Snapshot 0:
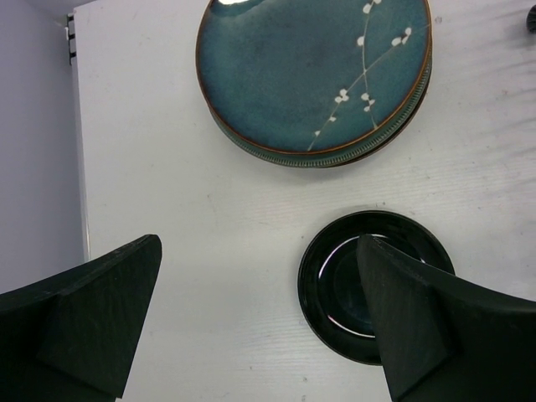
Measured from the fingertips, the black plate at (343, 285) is 22.1 cm away.
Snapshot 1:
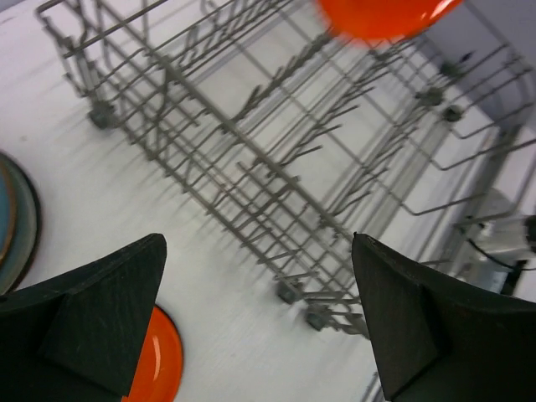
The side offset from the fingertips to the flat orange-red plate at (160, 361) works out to 11.8 cm left.
